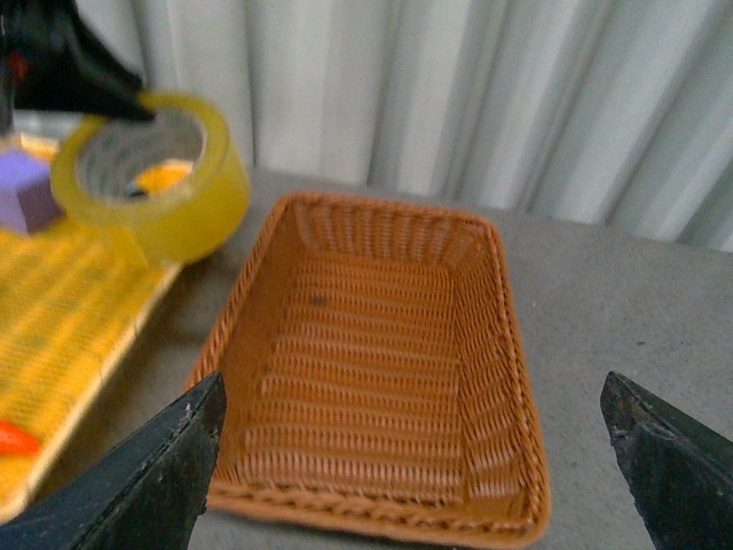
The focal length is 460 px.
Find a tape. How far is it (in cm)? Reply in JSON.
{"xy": [179, 224], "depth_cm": 27.9}
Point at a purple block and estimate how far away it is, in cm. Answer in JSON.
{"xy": [29, 206], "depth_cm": 46.9}
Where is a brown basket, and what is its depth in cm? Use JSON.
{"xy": [364, 348], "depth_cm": 41.8}
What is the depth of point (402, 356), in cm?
41.6
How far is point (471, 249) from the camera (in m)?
0.502
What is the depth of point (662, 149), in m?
0.621
